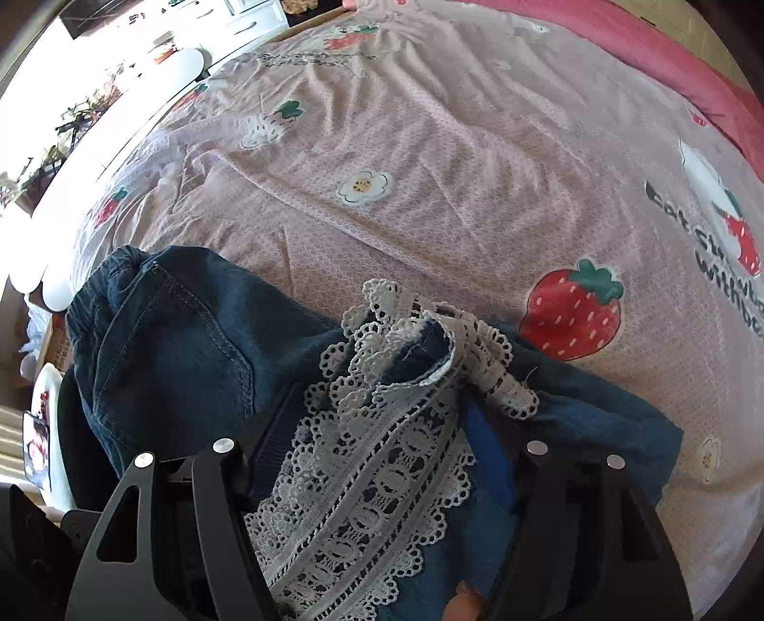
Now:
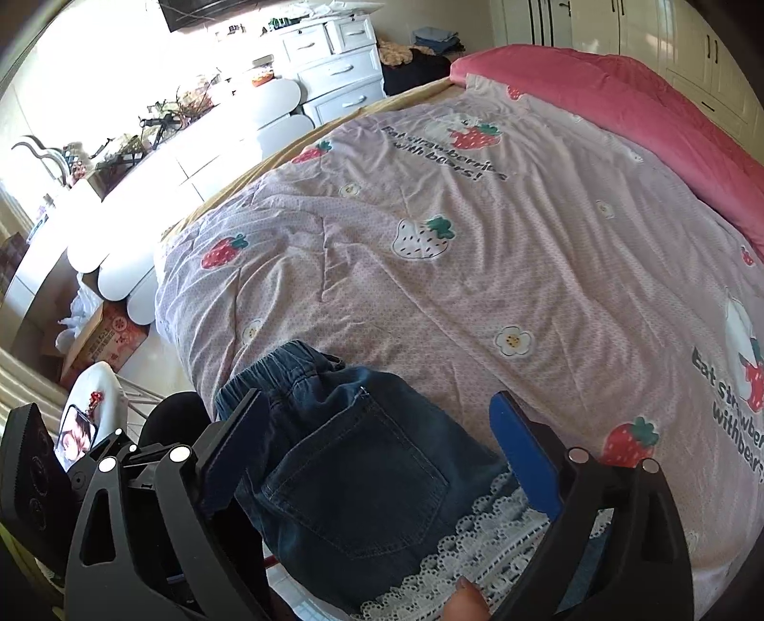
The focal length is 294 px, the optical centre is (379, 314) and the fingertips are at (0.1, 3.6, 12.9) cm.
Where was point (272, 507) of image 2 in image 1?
[98, 424]
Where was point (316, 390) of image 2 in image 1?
[123, 280]
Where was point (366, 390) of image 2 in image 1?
[158, 264]
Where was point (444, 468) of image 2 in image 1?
[242, 343]
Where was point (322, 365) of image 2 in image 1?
[138, 258]
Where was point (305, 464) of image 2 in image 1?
[114, 367]
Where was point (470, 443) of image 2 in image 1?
[289, 310]
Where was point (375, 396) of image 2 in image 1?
[172, 271]
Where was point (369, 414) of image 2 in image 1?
[163, 291]
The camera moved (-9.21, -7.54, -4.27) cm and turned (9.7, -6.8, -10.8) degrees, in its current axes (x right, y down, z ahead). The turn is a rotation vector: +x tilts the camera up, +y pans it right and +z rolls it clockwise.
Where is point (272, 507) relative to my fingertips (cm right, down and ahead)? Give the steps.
In image 1: (98, 424)
Lens distortion: too large to triangulate
Estimated depth ≈ 15.3 cm
Right of the camera ≈ -7.0 cm
Down from the camera ≈ 12.7 cm
From the fingertips = (right, down, depth) - fingertips = (-7.0, 12.7, 15.3) - (0.1, 3.6, 12.9) = (-7.1, 9.1, 2.4) cm
If I closed now, would that point be between the fingertips? no
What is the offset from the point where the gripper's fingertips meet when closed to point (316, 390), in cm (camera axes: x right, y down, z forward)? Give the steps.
In image 1: (123, 280)
Lens distortion: too large to triangulate
Estimated depth ≈ 18.9 cm
Right of the camera ≈ -4.2 cm
Down from the camera ≈ 5.1 cm
From the fingertips = (right, down, depth) - fingertips = (-4.2, 5.1, 18.9) - (0.1, 3.6, 12.9) = (-4.3, 1.5, 6.0) cm
If I closed now, would that point be between the fingertips? no
